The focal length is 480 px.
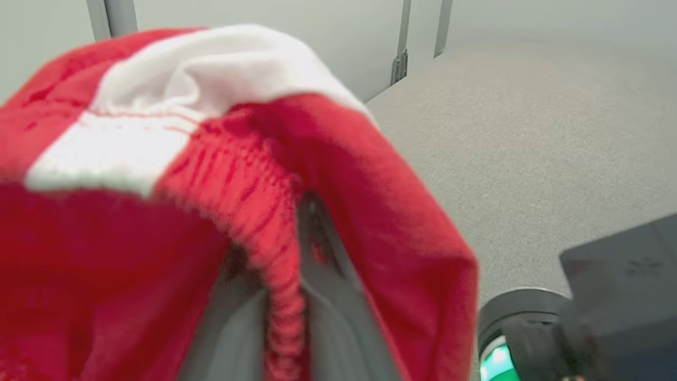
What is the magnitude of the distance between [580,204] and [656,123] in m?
0.343

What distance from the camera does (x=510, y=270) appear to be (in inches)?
19.87

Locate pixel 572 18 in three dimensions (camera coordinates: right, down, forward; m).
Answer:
(0.630, -0.466, 1.317)

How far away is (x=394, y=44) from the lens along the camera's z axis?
133.3cm

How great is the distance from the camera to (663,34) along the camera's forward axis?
1.199 meters

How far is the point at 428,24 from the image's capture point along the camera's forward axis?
147.9cm

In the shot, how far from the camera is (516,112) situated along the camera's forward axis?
2.788 ft

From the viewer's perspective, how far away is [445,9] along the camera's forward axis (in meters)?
1.506

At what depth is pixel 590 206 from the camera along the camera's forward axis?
23.76 inches

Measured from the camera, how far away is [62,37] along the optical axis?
0.535 m

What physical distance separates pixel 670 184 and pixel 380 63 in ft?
2.599

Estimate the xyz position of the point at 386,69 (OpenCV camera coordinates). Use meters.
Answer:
(0.130, -0.341, 1.340)

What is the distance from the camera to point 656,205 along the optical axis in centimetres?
61.1

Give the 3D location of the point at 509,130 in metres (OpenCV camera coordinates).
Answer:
(0.271, -0.097, 0.786)
